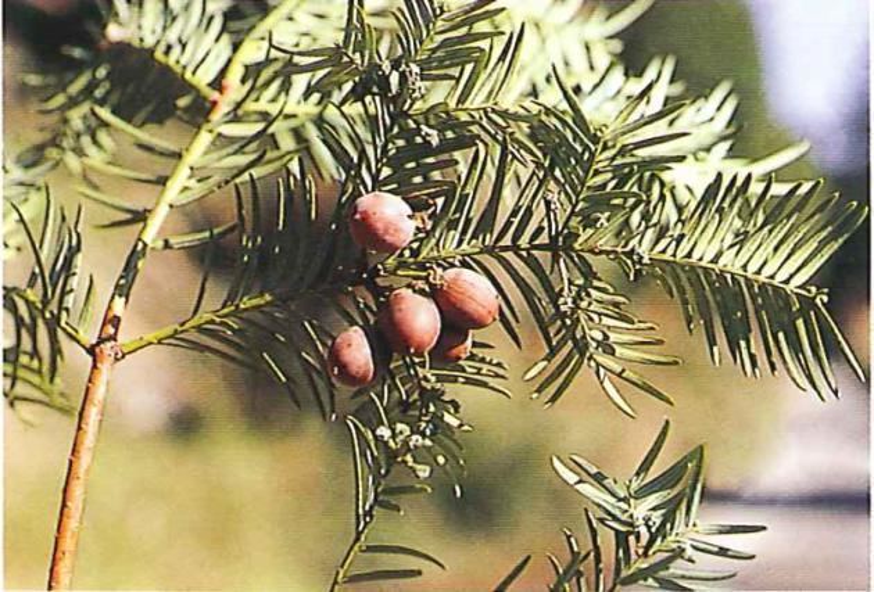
### How far from the camera would you say the seed cluster seen at (407,305) is? (in mm)
560 millimeters

### Depth of the brown seed seen at (382,222) from the viewer? (in mm)
548 millimeters

### Teleop here, how wide is the seed cluster seen at (407,305) so I can set the jaws? (in mm)
55 millimeters

### check: width of the brown seed seen at (382,222) < 8.5 millimeters? Yes or no?
no

